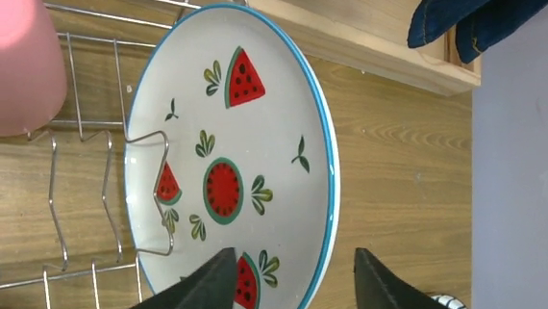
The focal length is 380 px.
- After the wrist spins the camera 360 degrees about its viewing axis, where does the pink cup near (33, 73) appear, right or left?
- left
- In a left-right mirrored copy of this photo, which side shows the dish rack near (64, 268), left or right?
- right
